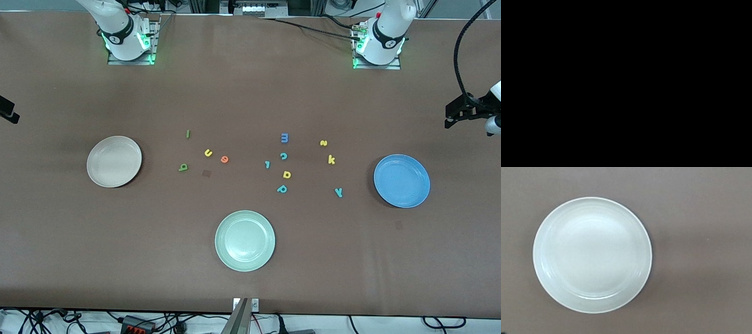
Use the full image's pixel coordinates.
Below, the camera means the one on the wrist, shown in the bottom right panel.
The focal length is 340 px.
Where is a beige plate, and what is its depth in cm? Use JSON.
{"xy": [591, 254], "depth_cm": 58.4}
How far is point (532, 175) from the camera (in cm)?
57.6
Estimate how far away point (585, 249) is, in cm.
58.3
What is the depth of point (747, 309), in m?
0.589
